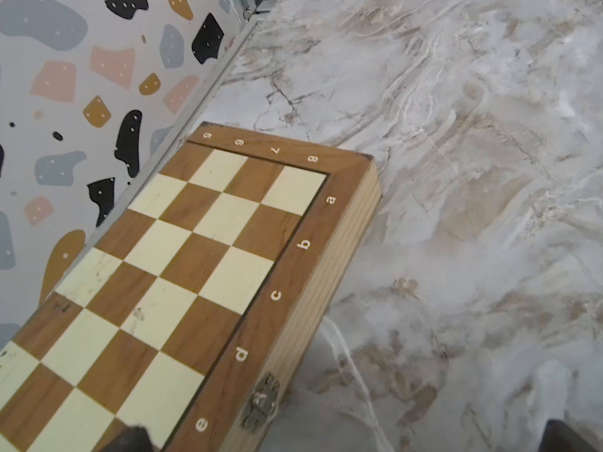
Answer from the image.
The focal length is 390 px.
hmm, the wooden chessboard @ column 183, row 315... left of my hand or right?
left
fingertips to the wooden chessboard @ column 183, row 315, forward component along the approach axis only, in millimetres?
70 mm
